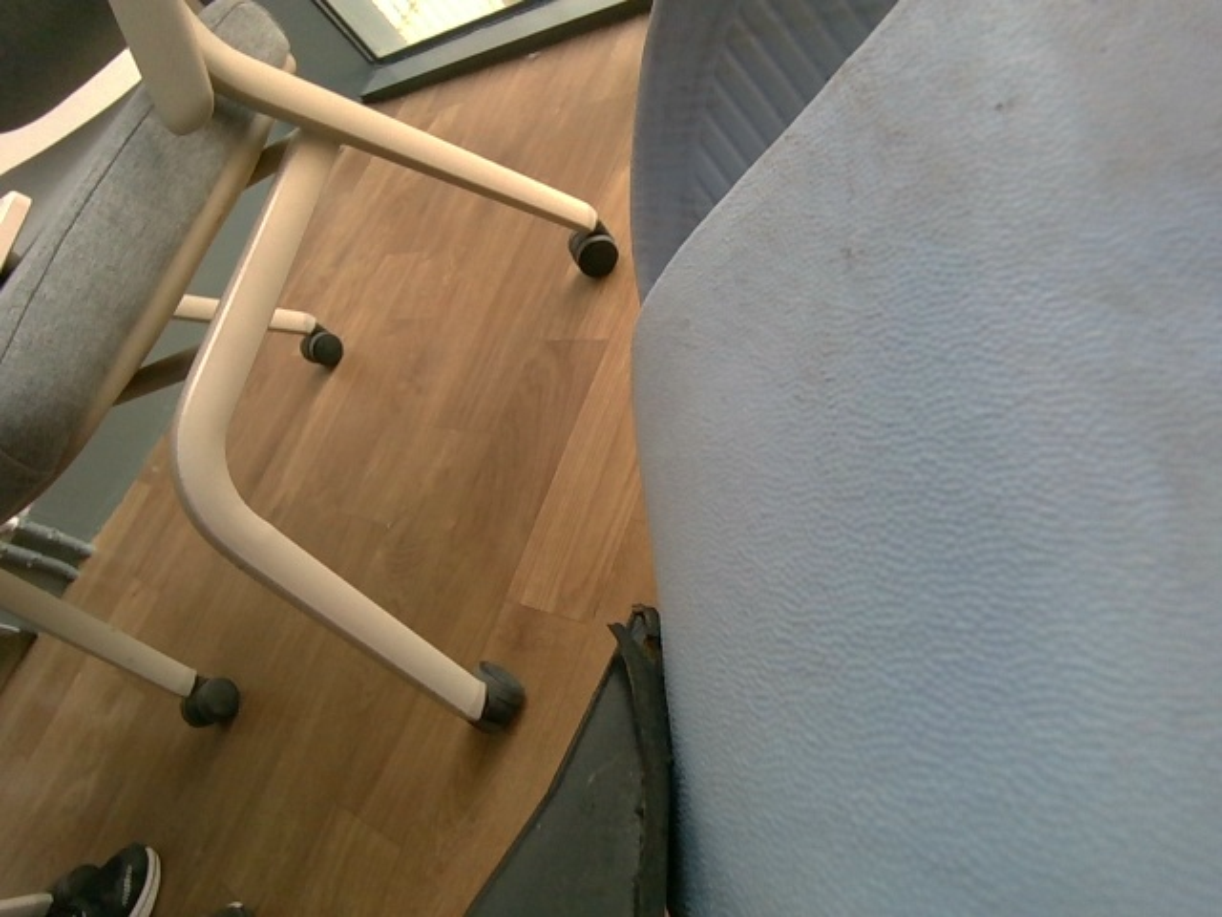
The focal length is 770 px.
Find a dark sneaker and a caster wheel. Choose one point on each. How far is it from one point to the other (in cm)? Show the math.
Dark sneaker: at (121, 889), depth ≈ 85.2 cm
Caster wheel: at (596, 253), depth ≈ 90.3 cm
Offset in the image plane ≈ 90.5 cm
Depth offset = 90.3 - 85.2 = 5.1 cm
Total distance = sqrt(offset in the image plane^2 + depth offset^2) = sqrt(90.5^2 + 5.1^2) = 90.6 cm
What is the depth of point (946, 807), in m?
0.058
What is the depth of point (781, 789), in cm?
6.4
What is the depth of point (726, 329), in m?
0.077
